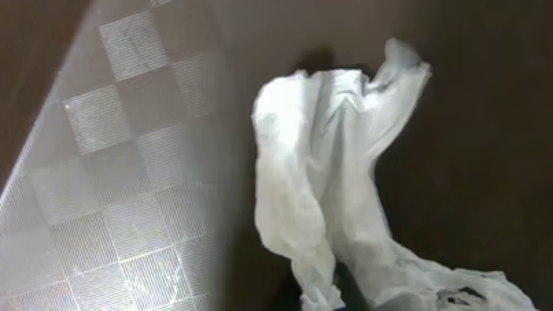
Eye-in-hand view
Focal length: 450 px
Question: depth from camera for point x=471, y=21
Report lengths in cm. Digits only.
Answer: 9.2

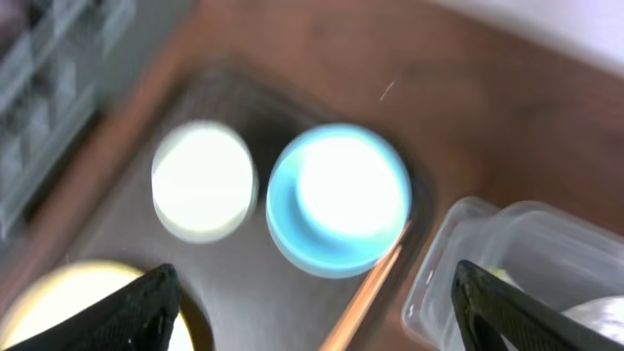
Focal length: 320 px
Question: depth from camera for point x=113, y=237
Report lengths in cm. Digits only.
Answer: 32.0

